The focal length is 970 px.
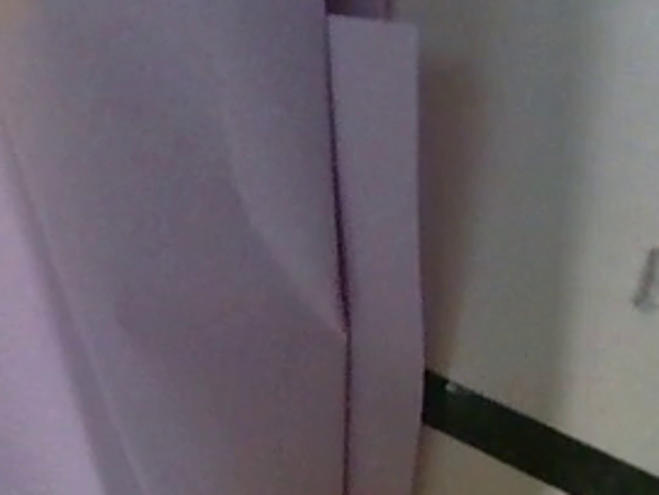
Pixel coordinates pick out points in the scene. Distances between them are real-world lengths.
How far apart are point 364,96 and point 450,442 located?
25mm

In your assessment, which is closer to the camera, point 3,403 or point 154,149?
point 154,149

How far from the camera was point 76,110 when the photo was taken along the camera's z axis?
0.254 feet

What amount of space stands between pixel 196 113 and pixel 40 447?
0.137 feet

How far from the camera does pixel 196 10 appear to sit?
0.227 feet

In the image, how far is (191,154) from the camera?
73 mm

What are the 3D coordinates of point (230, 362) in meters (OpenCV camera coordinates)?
(-0.008, 0.009, 0.076)

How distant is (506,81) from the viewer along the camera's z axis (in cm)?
6.2

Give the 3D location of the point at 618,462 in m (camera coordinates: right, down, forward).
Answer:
(0.018, 0.013, 0.063)

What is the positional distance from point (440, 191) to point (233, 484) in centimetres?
3.1

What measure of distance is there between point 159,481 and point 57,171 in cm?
2.9

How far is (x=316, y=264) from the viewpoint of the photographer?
70 mm

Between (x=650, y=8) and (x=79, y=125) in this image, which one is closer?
(x=650, y=8)

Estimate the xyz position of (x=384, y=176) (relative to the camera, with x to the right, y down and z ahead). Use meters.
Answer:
(0.003, -0.005, 0.067)

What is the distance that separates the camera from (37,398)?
0.09 m

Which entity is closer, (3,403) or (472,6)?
(472,6)

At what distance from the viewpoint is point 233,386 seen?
7.7cm

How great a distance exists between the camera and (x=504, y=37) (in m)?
0.06

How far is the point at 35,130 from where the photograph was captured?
0.08 metres
